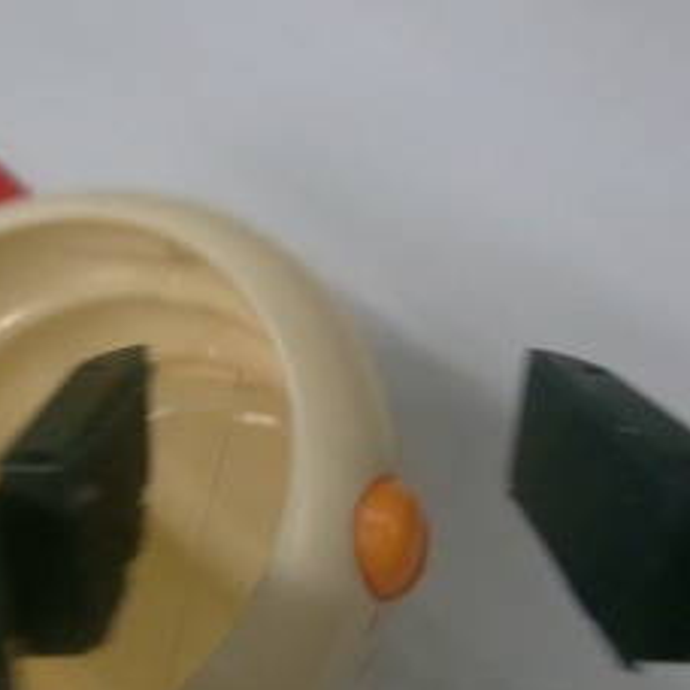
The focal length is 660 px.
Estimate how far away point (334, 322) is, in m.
0.099
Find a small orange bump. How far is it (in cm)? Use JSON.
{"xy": [391, 531], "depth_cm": 8.4}
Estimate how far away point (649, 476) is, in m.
0.069
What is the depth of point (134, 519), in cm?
8.6
